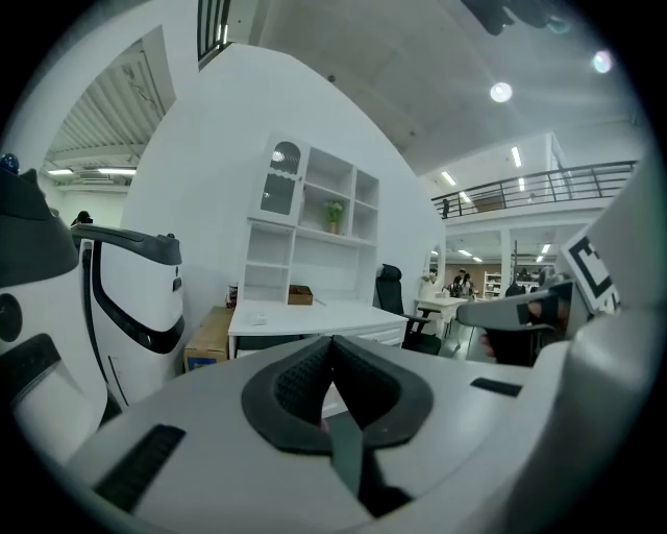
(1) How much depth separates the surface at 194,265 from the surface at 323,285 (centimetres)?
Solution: About 45 cm further away.
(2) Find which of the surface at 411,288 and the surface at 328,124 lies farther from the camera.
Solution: The surface at 411,288 sits farther back.
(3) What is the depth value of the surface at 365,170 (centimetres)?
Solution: 120 cm or so.
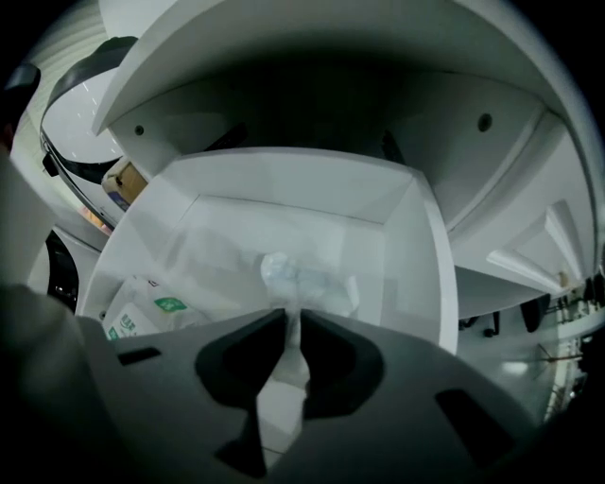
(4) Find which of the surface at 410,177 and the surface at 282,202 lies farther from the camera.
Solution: The surface at 282,202 sits farther back.
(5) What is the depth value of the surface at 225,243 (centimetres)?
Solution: 17 cm or so.
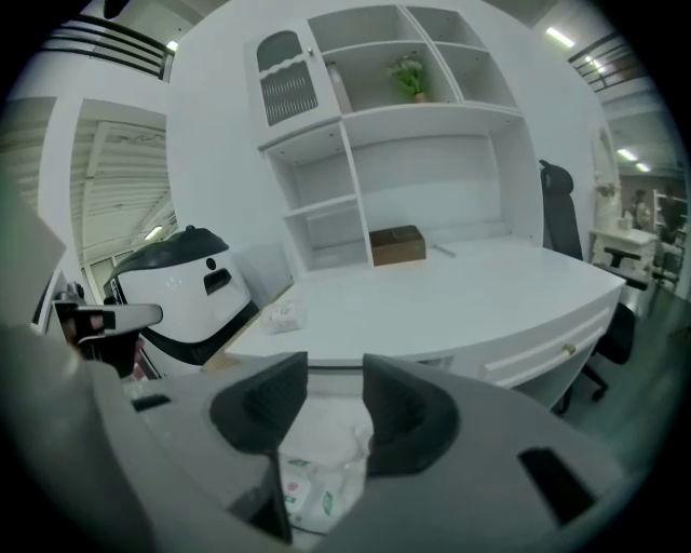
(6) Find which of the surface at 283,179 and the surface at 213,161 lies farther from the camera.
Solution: The surface at 213,161 sits farther back.
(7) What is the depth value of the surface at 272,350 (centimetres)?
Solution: 25 cm or so.
